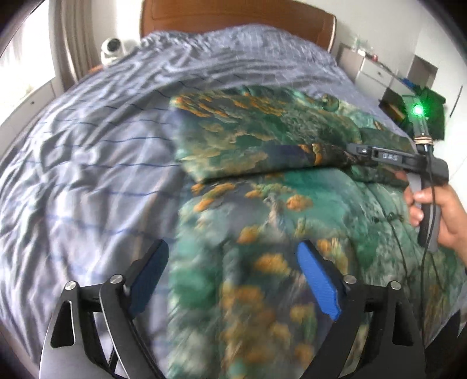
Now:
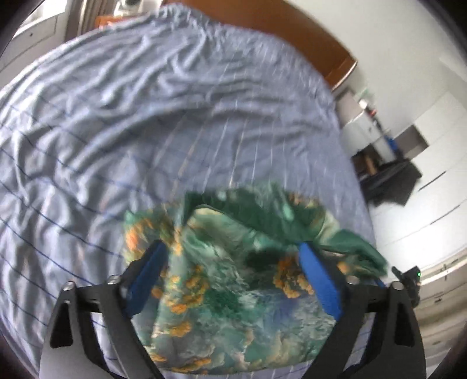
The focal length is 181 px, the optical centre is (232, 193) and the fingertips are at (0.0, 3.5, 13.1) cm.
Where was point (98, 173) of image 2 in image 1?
[108, 139]
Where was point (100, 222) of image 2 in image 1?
[109, 172]
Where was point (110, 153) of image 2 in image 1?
[119, 125]
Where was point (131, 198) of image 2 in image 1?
[140, 146]
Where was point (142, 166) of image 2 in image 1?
[150, 123]
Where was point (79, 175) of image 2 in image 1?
[92, 146]
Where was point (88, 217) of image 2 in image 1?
[98, 174]
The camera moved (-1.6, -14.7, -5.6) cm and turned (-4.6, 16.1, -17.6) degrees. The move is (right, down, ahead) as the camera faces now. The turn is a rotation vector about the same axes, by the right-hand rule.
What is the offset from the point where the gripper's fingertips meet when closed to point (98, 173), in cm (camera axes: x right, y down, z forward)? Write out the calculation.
In image 1: (108, 139)
Lens distortion: too large to triangulate
Depth by eye ~ 23.0 cm
Right of the camera ~ -21.4 cm
Down from the camera ~ -3.3 cm
Offset = (right, down, depth) - fingertips = (-21.4, -3.3, 23.0) - (0.0, 3.5, 13.1) = (-21.4, -6.8, 9.9) cm
Would the fingertips close on that exact spot? no
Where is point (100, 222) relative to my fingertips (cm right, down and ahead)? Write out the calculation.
In image 1: (109, 172)
Lens distortion: too large to triangulate
Depth by eye ~ 20.8 cm
Right of the camera ~ -19.0 cm
Down from the camera ~ 4.1 cm
Offset = (right, down, depth) - fingertips = (-19.0, 4.1, 20.8) - (0.0, 3.5, 13.1) = (-19.0, 0.6, 7.7) cm
Would the fingertips close on that exact spot? no
